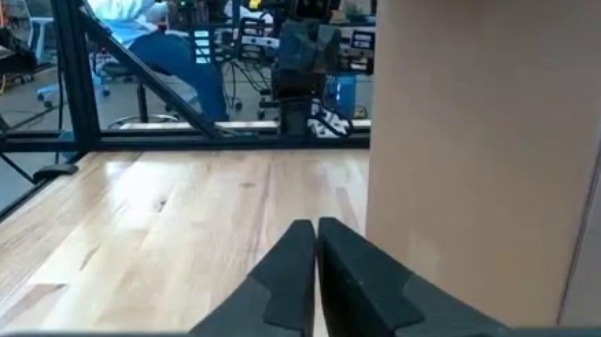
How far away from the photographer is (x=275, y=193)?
0.59 m

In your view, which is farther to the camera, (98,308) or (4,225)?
(4,225)

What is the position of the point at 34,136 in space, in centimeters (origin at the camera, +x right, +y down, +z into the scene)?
(-48.3, -5.9, 78.1)

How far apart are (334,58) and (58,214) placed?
39.8 centimetres

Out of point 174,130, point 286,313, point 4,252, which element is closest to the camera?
point 286,313

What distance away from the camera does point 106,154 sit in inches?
29.95

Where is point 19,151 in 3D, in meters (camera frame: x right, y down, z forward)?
(-0.498, -0.030, 0.759)

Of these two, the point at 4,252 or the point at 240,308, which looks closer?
the point at 240,308

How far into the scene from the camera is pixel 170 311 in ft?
1.17

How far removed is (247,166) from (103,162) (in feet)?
0.80

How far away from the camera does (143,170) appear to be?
0.69 meters

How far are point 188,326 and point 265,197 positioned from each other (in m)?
0.26

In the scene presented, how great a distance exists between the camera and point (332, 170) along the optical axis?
26.90 inches

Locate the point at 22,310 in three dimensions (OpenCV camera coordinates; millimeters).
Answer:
(-231, 118, 355)

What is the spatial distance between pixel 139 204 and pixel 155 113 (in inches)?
14.19

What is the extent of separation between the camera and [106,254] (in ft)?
1.46

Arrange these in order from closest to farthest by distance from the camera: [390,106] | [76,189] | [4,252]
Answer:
[390,106]
[4,252]
[76,189]

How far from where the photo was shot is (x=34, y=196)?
0.58m

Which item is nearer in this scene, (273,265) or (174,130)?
(273,265)

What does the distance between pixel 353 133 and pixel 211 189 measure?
0.29 metres

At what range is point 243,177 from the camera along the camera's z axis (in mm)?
651

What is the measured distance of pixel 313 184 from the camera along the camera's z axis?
0.63m

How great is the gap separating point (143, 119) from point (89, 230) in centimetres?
41.4
